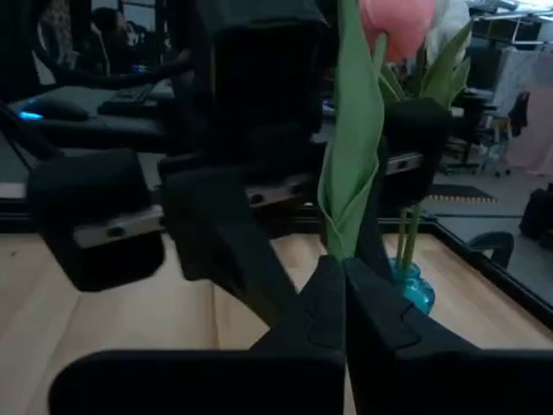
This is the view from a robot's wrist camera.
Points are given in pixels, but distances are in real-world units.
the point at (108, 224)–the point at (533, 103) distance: 566.9 cm.
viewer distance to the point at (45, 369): 31.3 cm.
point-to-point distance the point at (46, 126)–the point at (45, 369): 65.9 cm.
